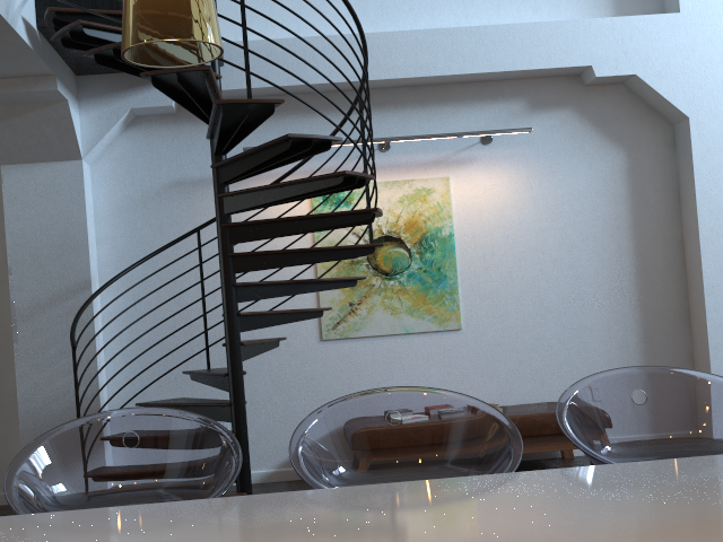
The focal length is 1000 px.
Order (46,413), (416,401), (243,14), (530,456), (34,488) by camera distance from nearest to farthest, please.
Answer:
1. (34,488)
2. (416,401)
3. (243,14)
4. (46,413)
5. (530,456)

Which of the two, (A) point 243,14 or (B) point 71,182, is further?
(B) point 71,182

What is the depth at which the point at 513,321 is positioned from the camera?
7.89 meters

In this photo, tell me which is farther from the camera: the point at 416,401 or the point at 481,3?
the point at 481,3

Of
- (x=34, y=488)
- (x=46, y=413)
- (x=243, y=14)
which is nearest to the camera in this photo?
(x=34, y=488)

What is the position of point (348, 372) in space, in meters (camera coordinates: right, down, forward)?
(-0.10, 0.79, 7.76)

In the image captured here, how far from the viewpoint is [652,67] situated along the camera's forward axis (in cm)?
778

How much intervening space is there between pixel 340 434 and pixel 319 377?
535 cm

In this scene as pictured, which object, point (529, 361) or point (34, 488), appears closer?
point (34, 488)

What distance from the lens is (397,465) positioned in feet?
8.03

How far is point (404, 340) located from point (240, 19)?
281 cm

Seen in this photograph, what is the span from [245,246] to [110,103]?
1.47m

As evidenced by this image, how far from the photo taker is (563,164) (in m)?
7.99

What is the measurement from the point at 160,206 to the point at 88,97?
3.17 ft

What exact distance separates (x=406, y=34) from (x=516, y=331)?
2.44 metres

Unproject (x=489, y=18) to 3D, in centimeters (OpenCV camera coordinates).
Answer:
(101, -199, 801)

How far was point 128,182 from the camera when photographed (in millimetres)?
7715

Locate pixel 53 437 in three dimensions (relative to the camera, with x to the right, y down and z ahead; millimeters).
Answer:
(-737, 399, 2364)

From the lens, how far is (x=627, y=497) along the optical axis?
167cm

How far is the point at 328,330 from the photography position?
7.76 m

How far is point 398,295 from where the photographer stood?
25.6ft

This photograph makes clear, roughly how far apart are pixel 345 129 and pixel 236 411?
2.68m

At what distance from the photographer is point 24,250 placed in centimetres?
733
